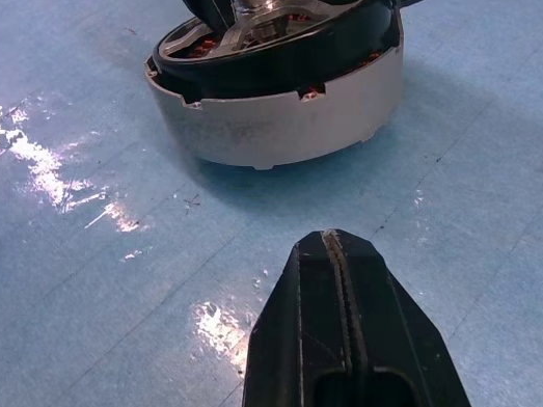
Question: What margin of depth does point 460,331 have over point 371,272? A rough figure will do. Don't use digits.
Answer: Five centimetres.

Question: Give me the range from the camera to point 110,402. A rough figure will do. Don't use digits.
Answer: Twelve centimetres.

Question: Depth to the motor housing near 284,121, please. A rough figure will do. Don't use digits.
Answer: Thirteen centimetres.

